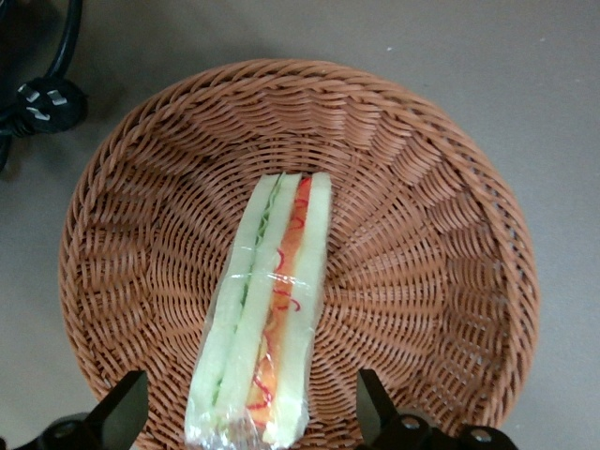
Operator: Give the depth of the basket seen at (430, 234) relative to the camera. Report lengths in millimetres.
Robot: It's roughly 237 mm from the lens.
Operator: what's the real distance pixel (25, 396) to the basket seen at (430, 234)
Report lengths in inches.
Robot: approx 14.9 in
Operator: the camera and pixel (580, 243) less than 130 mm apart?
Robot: No.
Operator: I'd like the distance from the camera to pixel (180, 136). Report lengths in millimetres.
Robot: Estimated at 224 mm.
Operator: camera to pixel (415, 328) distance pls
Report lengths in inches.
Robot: About 9.9 in from the camera.
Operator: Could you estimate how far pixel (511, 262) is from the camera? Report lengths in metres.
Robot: Its depth is about 0.191 m.
